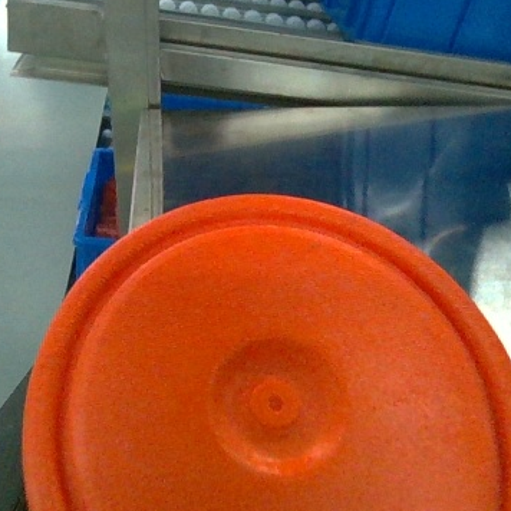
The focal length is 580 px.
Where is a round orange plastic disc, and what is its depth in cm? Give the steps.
Pixel: (261, 366)
Endpoints: (36, 363), (510, 363)
Size in the image = 510 − 36 = 474 px
True size ≈ 5.4 cm
Depth = focal length × true size / size in the image = 580 × 5.4 / 474 = 6.6 cm
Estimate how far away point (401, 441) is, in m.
0.06
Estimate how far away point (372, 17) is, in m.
0.80
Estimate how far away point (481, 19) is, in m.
0.79
